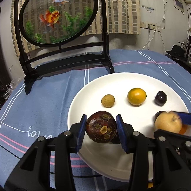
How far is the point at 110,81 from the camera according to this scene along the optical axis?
9.31 inches

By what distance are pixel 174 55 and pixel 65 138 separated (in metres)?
1.286

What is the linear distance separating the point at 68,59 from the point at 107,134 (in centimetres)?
30.6

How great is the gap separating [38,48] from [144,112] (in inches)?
45.05

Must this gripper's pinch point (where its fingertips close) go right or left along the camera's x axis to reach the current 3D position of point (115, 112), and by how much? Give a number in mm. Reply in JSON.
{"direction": "right", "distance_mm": 33}

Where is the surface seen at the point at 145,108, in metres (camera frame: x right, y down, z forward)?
(0.110, 0.030, 0.178)

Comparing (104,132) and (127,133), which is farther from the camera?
(104,132)

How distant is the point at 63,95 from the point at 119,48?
0.923 metres

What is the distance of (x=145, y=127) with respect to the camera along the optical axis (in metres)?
0.146

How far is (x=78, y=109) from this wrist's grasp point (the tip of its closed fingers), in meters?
0.062

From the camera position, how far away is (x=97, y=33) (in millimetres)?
738

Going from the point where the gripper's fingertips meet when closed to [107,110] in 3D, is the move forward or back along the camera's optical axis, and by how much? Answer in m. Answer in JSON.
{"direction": "forward", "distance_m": 0.058}

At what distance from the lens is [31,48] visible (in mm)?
715

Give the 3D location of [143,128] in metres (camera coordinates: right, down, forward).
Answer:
(0.090, 0.063, 0.146)

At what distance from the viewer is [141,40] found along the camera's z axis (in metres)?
0.818

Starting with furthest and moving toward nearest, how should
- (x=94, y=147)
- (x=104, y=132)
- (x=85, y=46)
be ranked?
(x=85, y=46) > (x=94, y=147) > (x=104, y=132)

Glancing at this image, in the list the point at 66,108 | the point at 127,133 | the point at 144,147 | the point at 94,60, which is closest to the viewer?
the point at 144,147

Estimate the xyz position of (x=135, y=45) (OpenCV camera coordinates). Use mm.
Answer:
(456, -588, 864)

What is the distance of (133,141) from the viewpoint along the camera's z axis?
0.069 meters

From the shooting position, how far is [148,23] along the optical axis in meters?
0.669

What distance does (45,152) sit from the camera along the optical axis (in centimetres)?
5.6

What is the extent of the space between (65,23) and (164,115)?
0.361m

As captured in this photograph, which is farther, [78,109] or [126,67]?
[126,67]

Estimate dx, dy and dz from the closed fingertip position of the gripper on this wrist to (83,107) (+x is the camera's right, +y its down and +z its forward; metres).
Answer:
(-0.034, -0.006, 0.056)

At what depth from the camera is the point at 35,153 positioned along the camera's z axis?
51 millimetres

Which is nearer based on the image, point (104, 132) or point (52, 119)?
point (104, 132)

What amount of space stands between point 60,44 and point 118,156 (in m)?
0.360
